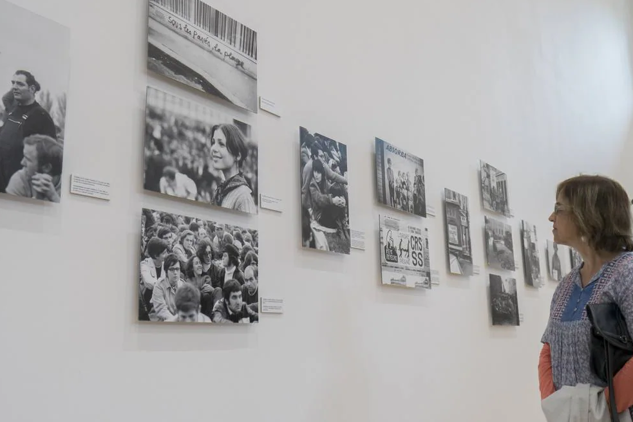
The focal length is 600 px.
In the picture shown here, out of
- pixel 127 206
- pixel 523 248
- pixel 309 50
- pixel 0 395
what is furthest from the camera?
pixel 523 248

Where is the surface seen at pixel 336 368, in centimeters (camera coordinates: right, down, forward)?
(9, 69, 262)

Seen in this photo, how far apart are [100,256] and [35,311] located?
0.26 m

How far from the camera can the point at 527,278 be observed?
472cm

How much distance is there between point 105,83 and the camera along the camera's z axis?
195 centimetres

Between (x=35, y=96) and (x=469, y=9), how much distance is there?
3.71 meters

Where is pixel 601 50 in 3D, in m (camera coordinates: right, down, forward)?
(4.25, -2.39, 8.94)

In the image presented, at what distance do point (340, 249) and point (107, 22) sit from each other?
135 centimetres

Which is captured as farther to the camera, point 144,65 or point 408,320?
point 408,320

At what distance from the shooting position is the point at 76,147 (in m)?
1.83

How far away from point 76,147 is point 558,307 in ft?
5.76

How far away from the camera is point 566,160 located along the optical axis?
616cm

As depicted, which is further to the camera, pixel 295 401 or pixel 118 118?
pixel 295 401

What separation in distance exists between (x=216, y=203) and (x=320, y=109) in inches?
35.6

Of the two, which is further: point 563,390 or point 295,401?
point 295,401

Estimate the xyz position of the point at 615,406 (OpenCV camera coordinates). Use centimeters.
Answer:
(94, 62, 185)

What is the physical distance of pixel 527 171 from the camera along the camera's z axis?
5107 millimetres

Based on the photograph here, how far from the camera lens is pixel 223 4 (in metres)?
2.44

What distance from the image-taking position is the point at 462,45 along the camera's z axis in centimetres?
440

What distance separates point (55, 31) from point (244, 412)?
1.40 metres

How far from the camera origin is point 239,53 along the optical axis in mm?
2415

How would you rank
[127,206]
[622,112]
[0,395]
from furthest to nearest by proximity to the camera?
[622,112]
[127,206]
[0,395]

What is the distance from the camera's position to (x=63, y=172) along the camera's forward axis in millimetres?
1782
